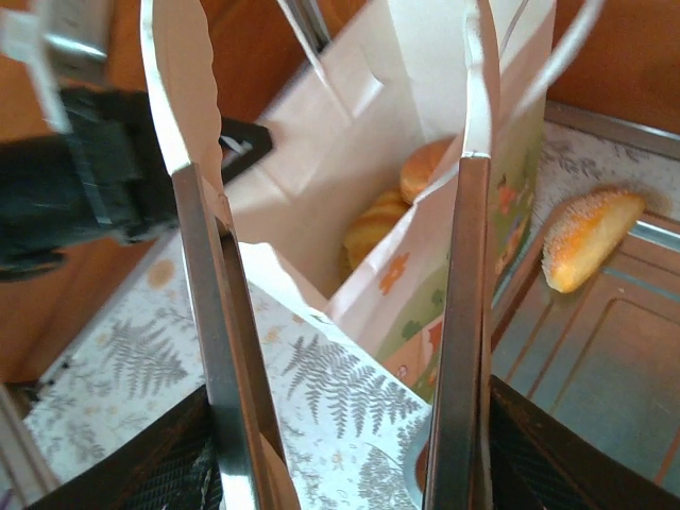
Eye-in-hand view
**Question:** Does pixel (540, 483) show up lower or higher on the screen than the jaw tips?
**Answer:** Lower

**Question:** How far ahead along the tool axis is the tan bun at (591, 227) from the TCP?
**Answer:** 26.8 cm

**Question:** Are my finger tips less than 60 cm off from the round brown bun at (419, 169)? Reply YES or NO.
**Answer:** YES

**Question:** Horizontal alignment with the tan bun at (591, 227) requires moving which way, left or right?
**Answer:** Right

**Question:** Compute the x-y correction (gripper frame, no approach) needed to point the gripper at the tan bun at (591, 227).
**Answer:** 21.9 cm to the right, then 6.8 cm down

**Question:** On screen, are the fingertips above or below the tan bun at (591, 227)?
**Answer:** Below

